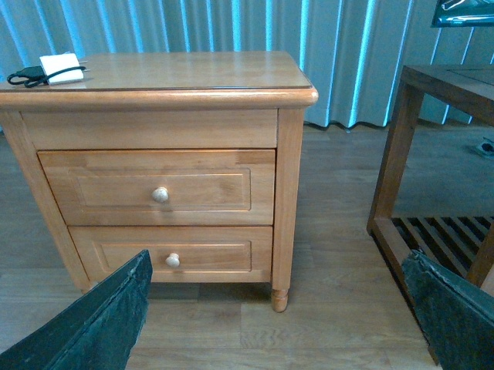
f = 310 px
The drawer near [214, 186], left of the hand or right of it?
left
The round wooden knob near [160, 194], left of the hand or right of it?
left
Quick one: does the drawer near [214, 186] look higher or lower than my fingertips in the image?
higher
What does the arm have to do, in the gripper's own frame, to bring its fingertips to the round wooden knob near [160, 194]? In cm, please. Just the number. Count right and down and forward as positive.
(-14.8, 18.2, 34.1)
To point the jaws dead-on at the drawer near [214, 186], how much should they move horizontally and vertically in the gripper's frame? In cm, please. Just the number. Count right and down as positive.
(-6.3, 17.8)
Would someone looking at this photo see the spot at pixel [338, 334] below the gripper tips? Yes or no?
yes
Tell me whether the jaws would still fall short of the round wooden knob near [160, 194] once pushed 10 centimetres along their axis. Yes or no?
yes
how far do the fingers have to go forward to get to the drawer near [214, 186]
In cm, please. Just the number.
35.8
